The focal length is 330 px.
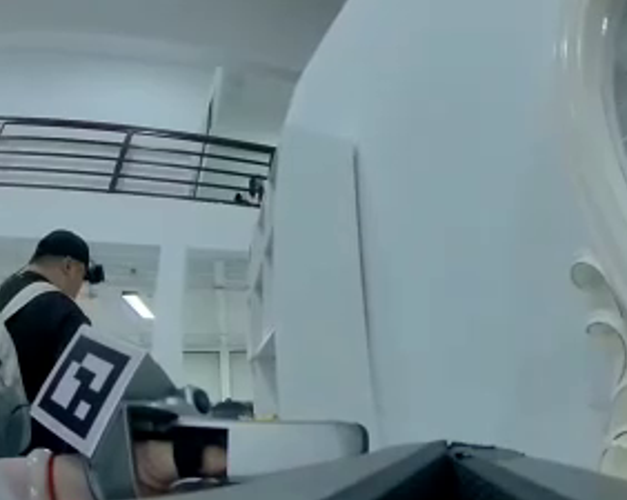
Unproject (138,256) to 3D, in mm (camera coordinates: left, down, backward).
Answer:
(1770, 52, -3507)

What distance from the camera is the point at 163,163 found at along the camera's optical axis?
3869 mm

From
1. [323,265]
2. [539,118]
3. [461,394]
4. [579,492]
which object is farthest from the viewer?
[323,265]

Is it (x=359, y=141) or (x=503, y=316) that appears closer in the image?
(x=503, y=316)

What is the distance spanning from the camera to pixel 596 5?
0.799 feet

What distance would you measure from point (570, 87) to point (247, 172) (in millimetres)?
4083

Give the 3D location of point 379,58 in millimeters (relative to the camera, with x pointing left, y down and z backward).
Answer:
(-188, -669, -1087)

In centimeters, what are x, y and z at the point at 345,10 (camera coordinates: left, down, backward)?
(-9.1, -138.7, -177.0)

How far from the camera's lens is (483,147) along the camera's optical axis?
1.683ft

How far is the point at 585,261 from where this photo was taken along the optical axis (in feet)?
0.796

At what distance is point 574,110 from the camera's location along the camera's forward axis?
27.4cm

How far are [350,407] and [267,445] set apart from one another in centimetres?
71.9

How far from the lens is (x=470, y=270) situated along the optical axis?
1.698 feet

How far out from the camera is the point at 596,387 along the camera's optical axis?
26.5cm

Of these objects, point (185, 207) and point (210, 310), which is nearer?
point (185, 207)

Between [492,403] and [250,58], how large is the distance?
18.431 feet

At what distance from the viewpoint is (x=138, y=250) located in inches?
130.15

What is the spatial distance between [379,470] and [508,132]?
1.745ft

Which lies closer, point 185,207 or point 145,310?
point 185,207

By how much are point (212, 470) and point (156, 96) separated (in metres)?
5.254

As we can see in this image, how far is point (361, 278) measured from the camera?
3.184 feet

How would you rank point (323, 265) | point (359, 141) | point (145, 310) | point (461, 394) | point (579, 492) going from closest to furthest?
point (579, 492) < point (461, 394) < point (323, 265) < point (359, 141) < point (145, 310)

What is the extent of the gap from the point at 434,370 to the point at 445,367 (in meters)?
0.038
